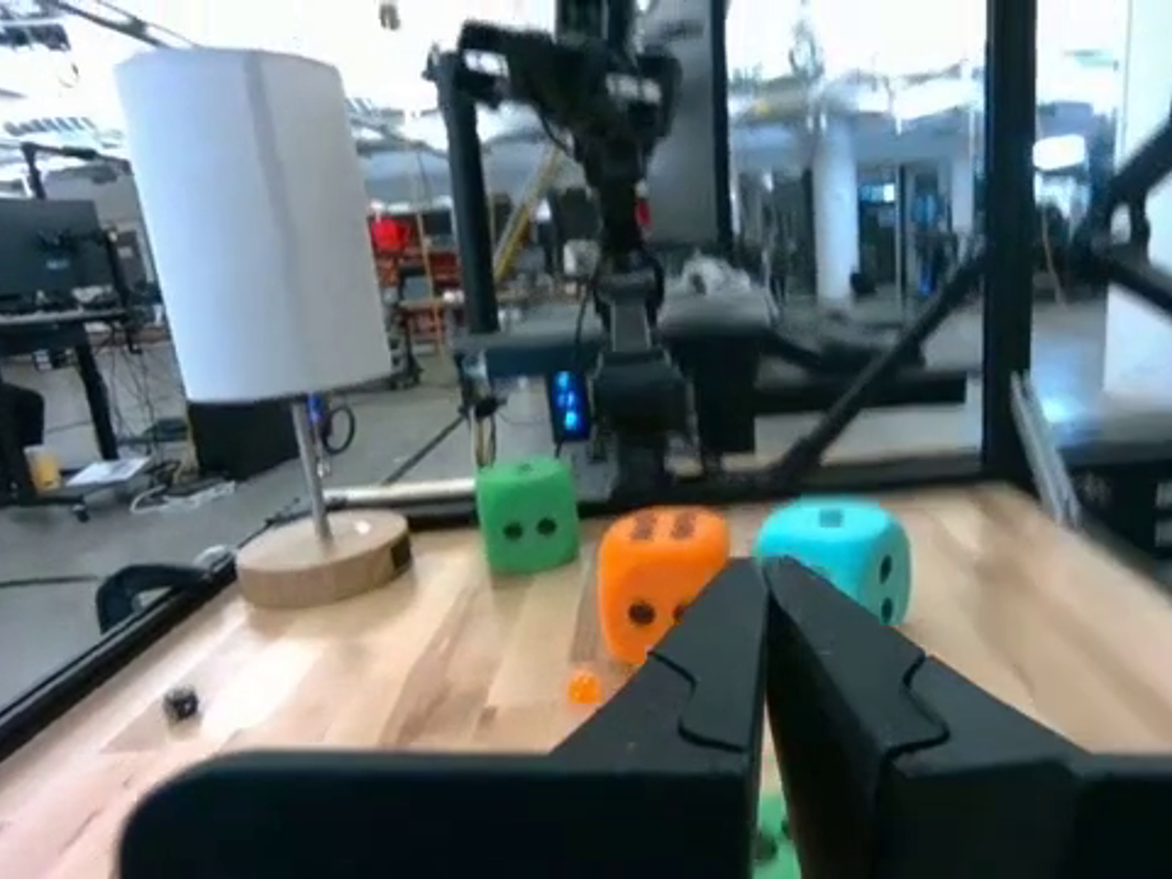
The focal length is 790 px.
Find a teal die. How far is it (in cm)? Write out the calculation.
Position in the image: (843, 535)
Opposite edges: (776, 510), (909, 578)
Apparent span = sqrt((909 - 776)^2 + (578 - 510)^2) = 149 px
True span ≈ 9.4 cm
Distance from the camera = focal length * true span / apparent span = 790 * 9.4 / 149 = 49.8 cm
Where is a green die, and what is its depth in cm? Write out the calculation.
Position in the image: (528, 521)
Opposite edges: (519, 462), (538, 571)
Apparent span = sqrt((538 - 519)^2 + (571 - 462)^2) = 111 px
True span ≈ 9.2 cm
Distance from the camera = focal length * true span / apparent span = 790 * 9.2 / 111 = 65.5 cm
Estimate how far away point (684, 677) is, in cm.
7.0
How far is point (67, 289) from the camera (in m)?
4.086
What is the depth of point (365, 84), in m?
4.333
